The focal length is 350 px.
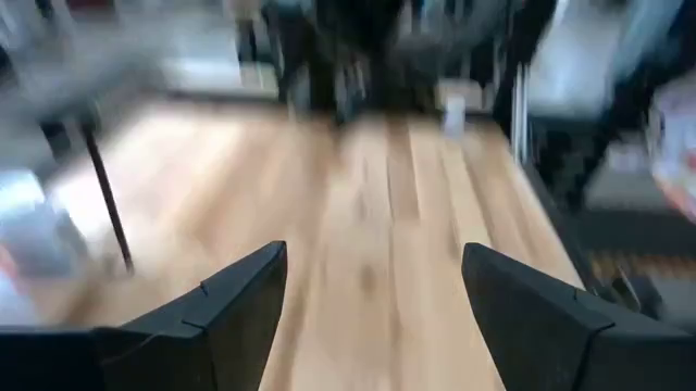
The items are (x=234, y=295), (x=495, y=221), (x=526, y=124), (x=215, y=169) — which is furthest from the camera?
(x=526, y=124)

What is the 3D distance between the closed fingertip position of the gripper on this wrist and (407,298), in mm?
309

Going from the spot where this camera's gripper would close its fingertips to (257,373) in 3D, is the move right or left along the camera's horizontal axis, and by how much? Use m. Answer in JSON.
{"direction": "left", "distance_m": 0.032}

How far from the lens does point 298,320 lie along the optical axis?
0.37 metres

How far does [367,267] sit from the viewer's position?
1.415 ft

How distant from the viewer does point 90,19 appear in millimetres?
3690

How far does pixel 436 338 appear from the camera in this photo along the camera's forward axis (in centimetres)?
36.3

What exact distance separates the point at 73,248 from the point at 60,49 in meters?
3.78

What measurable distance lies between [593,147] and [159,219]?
81.0cm

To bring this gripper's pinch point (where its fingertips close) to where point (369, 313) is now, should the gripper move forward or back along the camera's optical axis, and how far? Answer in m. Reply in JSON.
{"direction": "forward", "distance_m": 0.271}

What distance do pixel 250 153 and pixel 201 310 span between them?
1.907ft

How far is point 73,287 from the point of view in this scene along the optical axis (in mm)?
332

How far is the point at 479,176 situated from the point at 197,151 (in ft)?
1.61

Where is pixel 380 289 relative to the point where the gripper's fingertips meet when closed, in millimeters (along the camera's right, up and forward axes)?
(24, -86, 297)

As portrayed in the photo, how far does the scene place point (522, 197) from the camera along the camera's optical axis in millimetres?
559

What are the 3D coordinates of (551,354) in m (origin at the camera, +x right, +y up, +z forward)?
(0.039, -0.030, 0.068)

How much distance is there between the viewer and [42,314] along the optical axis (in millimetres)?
308

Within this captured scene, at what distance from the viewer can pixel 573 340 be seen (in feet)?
0.20

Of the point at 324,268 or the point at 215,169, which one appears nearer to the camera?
the point at 324,268

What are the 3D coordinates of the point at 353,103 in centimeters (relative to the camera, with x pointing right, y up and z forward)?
(0.8, 19.4, 72.1)

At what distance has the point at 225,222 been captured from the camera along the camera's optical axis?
48.0 centimetres

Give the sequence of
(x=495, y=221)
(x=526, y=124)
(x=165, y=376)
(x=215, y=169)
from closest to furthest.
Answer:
(x=165, y=376), (x=495, y=221), (x=215, y=169), (x=526, y=124)

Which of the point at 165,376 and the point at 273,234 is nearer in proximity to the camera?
the point at 165,376

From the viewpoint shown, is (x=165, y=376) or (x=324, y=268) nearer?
(x=165, y=376)

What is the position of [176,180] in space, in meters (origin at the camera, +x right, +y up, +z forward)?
(-0.269, 0.027, 0.544)

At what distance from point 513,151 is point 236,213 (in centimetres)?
51.2

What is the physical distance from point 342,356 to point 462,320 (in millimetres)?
136
